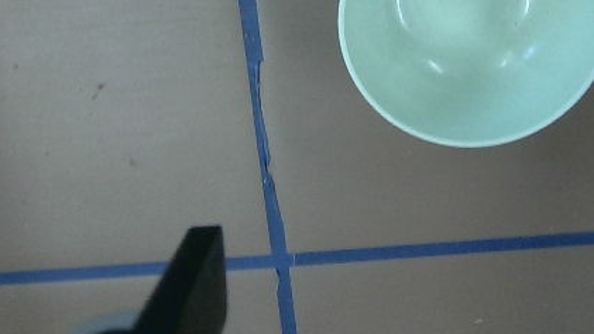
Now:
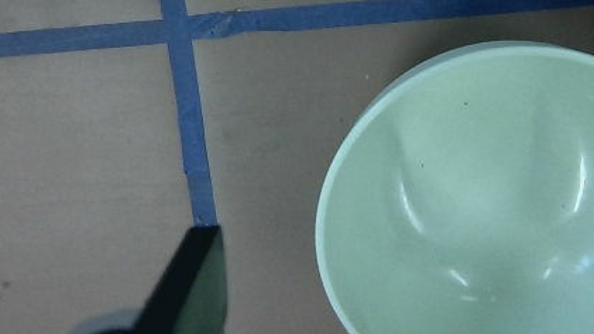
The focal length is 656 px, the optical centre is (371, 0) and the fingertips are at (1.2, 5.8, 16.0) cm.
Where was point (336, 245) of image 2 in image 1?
[352, 32]
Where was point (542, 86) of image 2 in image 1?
out of view
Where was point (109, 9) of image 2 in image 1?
out of view
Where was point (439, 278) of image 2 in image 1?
[423, 68]
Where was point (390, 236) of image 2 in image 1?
[389, 35]
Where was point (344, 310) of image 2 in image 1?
[358, 77]
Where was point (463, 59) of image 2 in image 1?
out of view
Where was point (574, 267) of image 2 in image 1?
[521, 59]
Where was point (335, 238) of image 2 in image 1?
[351, 27]
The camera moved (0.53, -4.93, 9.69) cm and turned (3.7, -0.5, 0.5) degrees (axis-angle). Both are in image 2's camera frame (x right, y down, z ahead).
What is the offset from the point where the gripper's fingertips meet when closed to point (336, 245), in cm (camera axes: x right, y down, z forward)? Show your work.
Match in image 1: (352, 32)
Lens distortion: small
Corrected for the turn = (352, 32) rotated by (-3.7, 0.5, -0.5) degrees = (358, 75)
Shift in y = 75 - 245 = -170 px
Pixels from centre = 75 - 0 = 75 px
Depth = (focal length * move down - pixels from centre * move ahead) / shift = (656 * (-4.93) - 75 * 9.69) / (-170) = (-3234.08 - 726.75) / (-170) = -3960.83 / (-170) = 23.3 cm
Right of the camera = (x - centre x) * depth / focal length = (336 - 371) * 23.3 / 656 = -1.2 cm
Down from the camera = (y - centre y) * depth / focal length = (245 - 0) * 23.3 / 656 = 8.7 cm
Offset = (right, down, depth) - fingertips = (-1.2, 8.7, 23.3) - (1.2, 5.8, 16.0) = (-2.4, 2.9, 7.3) cm
If I closed now, would that point be between the fingertips? no
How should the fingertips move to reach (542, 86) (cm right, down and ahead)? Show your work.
Match in image 1: out of view, so can't triangulate
Depth ≈ 25.5 cm
Right of the camera = (x - centre x) * depth / focal length = (542 - 371) * 25.5 / 656 = 6.6 cm
Down from the camera = (y - centre y) * depth / focal length = (86 - 0) * 25.5 / 656 = 3.3 cm
Offset = (right, down, depth) - fingertips = (6.6, 3.3, 25.5) - (1.2, 5.8, 16.0) = (5.4, -2.5, 9.5) cm
If I closed now, would that point be between the fingertips? no
